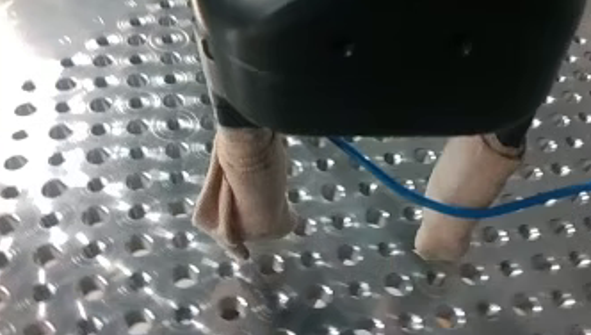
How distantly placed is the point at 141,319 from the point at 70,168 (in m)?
0.069

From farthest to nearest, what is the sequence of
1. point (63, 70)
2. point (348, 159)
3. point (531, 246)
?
point (63, 70) > point (348, 159) > point (531, 246)

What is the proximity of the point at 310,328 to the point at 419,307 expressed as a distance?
3.8 centimetres

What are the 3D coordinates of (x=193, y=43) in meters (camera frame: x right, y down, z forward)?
(-0.048, -0.058, 0.261)

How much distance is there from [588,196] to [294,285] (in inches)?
5.04

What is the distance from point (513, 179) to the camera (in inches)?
8.62

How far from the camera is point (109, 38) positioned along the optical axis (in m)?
0.259

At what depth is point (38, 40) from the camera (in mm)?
253

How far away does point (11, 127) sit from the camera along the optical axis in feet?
0.716

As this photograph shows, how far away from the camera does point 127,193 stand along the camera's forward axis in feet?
0.661

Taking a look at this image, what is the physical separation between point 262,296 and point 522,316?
0.291 feet

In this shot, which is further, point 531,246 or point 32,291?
point 531,246

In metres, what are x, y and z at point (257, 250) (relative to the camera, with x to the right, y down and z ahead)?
(-0.013, 0.029, 0.189)

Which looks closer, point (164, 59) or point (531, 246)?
point (531, 246)

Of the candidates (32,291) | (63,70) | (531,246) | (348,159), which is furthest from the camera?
(63,70)

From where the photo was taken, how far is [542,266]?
0.192 meters

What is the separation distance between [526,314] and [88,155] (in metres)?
0.170

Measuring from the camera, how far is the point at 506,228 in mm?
202

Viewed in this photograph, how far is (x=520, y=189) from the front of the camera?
215 mm

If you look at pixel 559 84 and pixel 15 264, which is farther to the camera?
pixel 559 84

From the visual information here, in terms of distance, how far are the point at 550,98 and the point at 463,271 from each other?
0.114m

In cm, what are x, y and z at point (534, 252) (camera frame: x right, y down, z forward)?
(8.9, 3.2, 19.6)

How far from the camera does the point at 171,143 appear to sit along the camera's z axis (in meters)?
0.219
